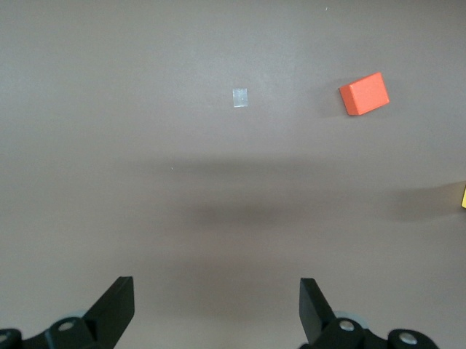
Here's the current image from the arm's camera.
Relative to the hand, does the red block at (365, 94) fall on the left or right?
Right

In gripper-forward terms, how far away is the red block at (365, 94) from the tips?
0.292 m

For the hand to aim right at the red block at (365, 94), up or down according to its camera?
Up

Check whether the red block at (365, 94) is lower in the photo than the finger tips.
No

